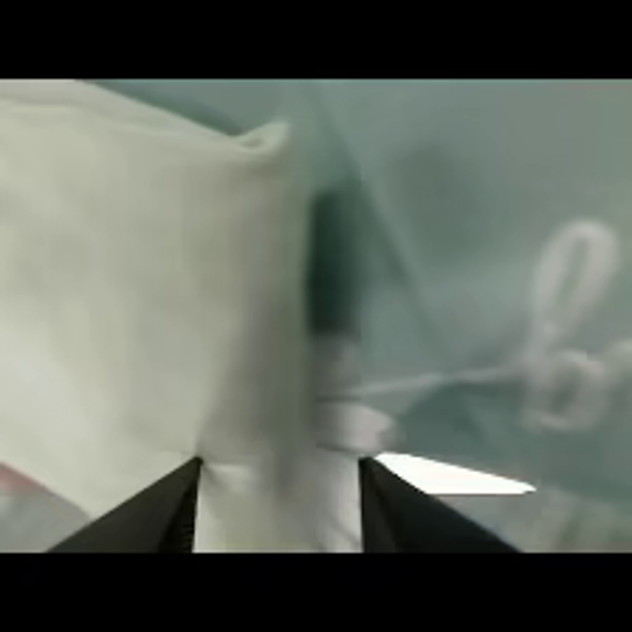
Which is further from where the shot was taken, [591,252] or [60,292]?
[60,292]

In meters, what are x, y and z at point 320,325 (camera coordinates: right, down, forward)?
(0.013, -0.007, 0.178)

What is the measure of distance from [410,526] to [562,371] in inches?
1.88

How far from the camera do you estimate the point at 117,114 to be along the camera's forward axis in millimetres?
173

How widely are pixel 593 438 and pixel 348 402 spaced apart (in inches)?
2.56

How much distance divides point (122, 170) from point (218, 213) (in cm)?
3.1

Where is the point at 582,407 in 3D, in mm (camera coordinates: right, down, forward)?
(65, 12, 137)

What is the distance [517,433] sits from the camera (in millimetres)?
152

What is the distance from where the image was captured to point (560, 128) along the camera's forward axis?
0.386 ft

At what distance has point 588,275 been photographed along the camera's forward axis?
0.125 metres

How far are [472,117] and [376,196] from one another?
0.029 metres

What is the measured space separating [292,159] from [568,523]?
0.109m

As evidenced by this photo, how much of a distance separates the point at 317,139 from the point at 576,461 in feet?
0.309

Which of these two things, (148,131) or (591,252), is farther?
(148,131)

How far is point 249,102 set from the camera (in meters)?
0.161

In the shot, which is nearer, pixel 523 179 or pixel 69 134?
pixel 523 179

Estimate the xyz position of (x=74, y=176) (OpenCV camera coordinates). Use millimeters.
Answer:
(-57, -50, 185)

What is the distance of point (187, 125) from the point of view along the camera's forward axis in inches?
6.51

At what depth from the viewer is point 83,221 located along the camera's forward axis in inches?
7.51

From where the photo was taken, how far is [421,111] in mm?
133

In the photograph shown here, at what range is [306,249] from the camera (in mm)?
167
